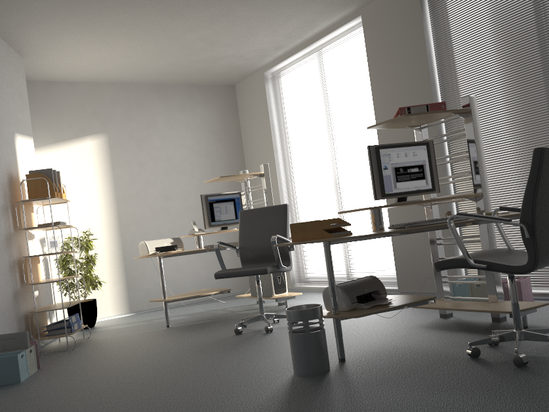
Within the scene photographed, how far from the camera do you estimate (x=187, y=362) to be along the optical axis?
156 inches

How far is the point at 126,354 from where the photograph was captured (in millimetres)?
4562

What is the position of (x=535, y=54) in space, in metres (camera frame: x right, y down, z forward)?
(2.03, -1.18, 4.59)

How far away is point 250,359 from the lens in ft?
12.5

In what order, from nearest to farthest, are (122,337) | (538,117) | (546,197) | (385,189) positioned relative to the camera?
(546,197) → (385,189) → (538,117) → (122,337)

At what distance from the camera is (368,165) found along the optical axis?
20.7 feet

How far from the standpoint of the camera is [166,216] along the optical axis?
7722 millimetres

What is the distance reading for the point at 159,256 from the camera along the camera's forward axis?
18.6 ft

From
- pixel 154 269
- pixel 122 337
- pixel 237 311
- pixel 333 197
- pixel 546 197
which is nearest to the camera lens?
pixel 546 197

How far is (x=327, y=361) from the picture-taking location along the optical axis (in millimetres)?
3227

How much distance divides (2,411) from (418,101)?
14.0 ft

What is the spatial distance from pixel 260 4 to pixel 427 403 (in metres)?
4.27

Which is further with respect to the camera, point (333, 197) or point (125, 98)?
point (125, 98)

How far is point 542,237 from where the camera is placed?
285 centimetres

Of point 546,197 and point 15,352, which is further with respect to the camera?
point 15,352

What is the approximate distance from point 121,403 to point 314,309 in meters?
1.16

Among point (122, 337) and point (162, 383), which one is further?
point (122, 337)

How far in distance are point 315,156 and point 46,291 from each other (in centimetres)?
351

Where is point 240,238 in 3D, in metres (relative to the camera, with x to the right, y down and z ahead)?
(-0.31, 0.30, 5.29)

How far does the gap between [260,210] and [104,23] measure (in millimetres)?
2342

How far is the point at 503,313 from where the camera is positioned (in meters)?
3.98

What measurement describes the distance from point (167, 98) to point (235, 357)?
4.84 metres

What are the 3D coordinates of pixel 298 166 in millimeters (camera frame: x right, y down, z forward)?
(309, -519, 7644)
